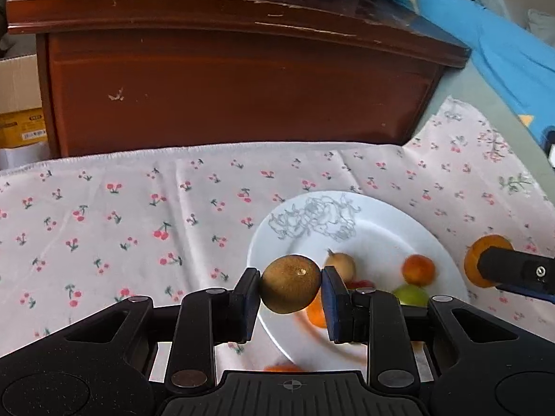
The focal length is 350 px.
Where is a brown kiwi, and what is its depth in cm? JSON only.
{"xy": [289, 284], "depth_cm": 14.0}
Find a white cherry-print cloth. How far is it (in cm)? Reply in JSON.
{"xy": [104, 223], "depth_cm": 26.3}
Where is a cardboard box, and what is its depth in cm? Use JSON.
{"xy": [4, 105], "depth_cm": 32.2}
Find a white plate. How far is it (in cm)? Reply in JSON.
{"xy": [369, 227], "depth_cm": 33.8}
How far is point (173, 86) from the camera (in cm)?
29.5
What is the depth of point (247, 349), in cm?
22.4
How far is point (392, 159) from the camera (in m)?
0.438
